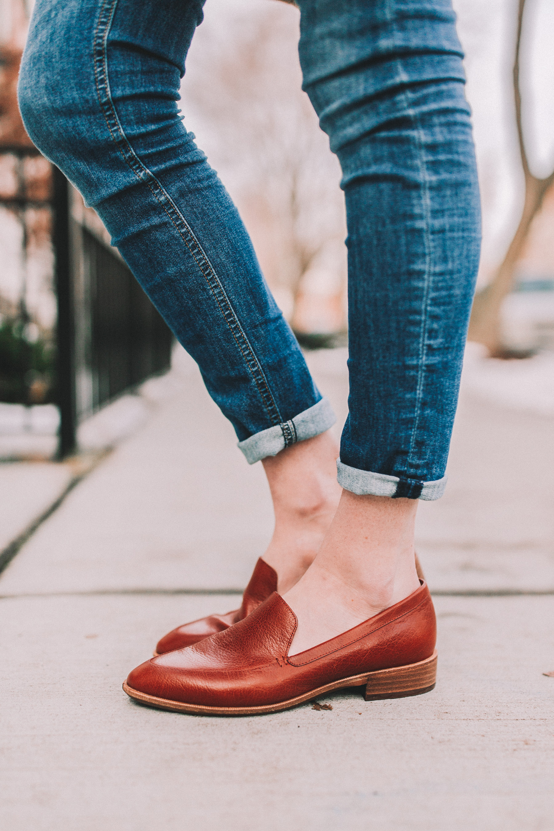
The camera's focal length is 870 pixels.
the loafer sole at (372, 681) camera depth (millimetres): 732
depth to the pointy toe flat at (297, 677) (millimetres): 706
the rolled jean cuff at (387, 483) z-depth (millimetres): 691
lens-to-surface at (467, 244) distance (millimetres): 679
the surface at (221, 673) distance from lens (millimetres): 699
the rolled jean cuff at (387, 483) distance from the loafer sole at (372, 681) (millimetres): 175
depth of the surface at (434, 115) (millimetres): 662
the surface at (112, 125) camera depth (millimetres): 723
